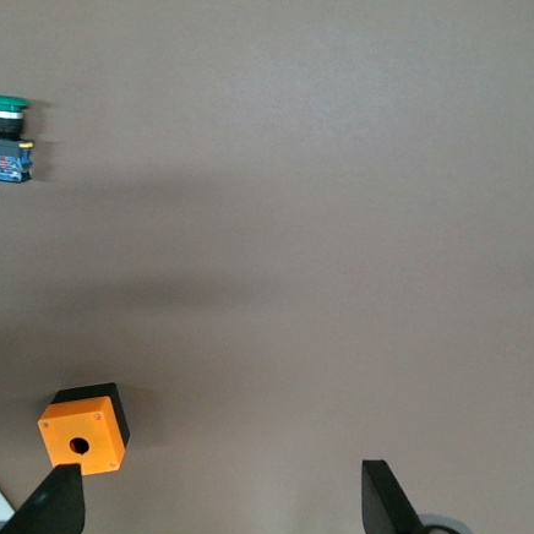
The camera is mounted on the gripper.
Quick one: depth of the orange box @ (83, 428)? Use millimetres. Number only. 512
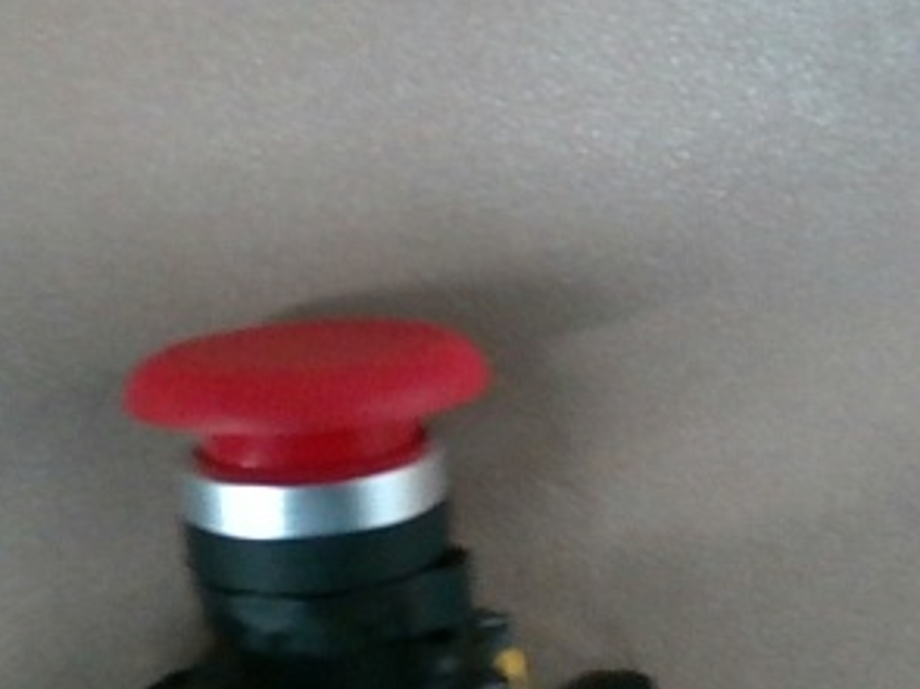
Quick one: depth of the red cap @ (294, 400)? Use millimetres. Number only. 128
